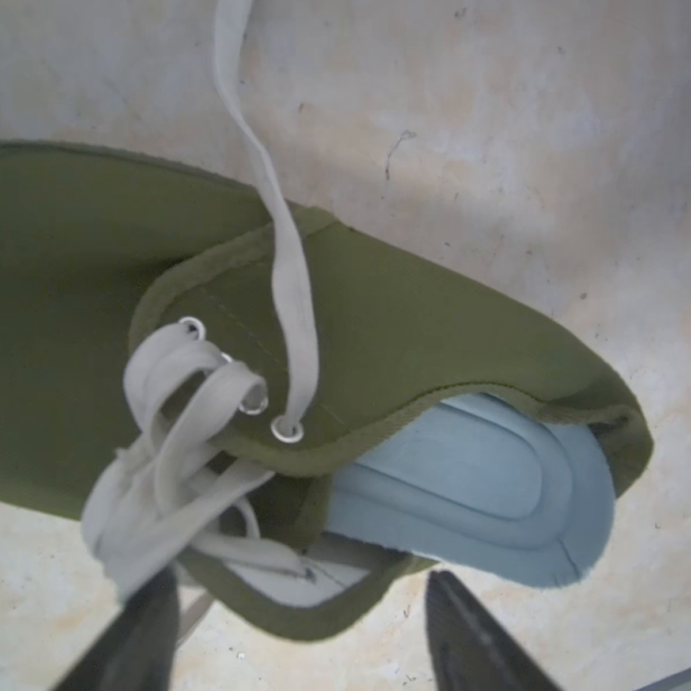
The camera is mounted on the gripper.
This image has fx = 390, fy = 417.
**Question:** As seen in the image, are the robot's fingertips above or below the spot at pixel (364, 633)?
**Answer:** above

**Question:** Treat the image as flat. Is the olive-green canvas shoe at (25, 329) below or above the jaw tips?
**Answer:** above

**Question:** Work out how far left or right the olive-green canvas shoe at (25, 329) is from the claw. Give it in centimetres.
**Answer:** left by 7.2

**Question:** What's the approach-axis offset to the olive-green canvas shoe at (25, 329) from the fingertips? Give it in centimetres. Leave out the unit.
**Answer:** 3.5

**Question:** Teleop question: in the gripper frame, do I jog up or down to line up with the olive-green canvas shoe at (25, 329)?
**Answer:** up

